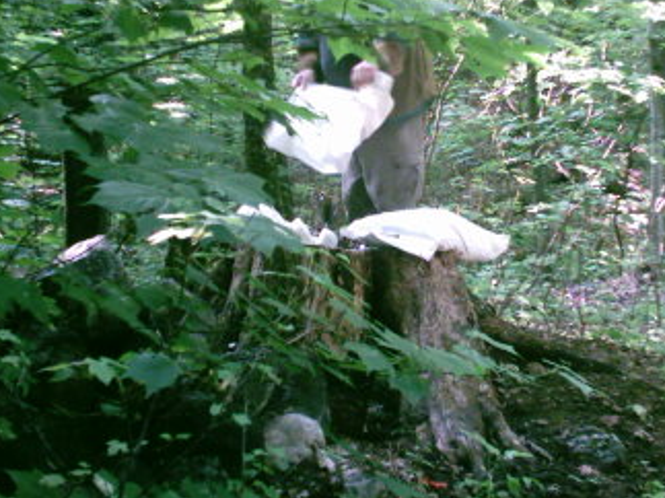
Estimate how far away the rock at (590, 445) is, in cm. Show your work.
Edge pixels: (562, 438), (624, 457)
True span ≈ 29.5 cm
Apparent span = √((624 - 562)² + (457 - 438)²) = 65 px
Focal length ≈ 1000 px
Distance = focal length × true span / apparent span = 1000 × 29.5 / 65 = 453.8 cm
